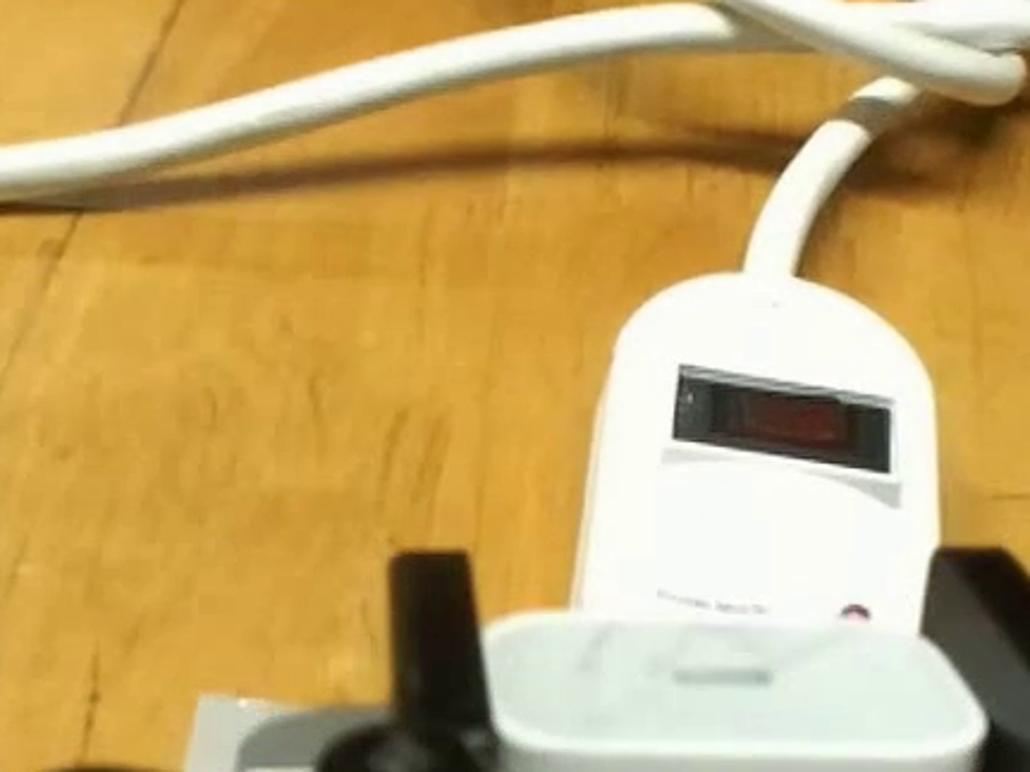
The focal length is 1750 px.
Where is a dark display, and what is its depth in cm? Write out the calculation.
Location: (730, 412)
Edges: (674, 402), (891, 439)
Size in pixels = √((891 - 674)² + (439 - 402)²) = 220 px
True size ≈ 3.2 cm
Depth = focal length × true size / size in pixels = 1750 × 3.2 / 220 = 25.5 cm
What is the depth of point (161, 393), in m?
0.304
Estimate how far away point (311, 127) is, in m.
0.329
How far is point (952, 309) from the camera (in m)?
0.328
